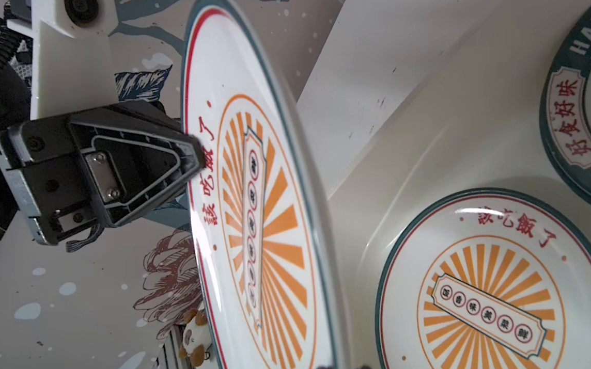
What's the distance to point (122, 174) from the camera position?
9.0 in
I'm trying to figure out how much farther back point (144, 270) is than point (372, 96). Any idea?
9.4 in
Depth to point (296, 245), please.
5.0 in
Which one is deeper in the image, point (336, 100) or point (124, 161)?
point (336, 100)
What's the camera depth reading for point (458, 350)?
9.9 in
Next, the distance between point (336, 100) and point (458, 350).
15.0 in
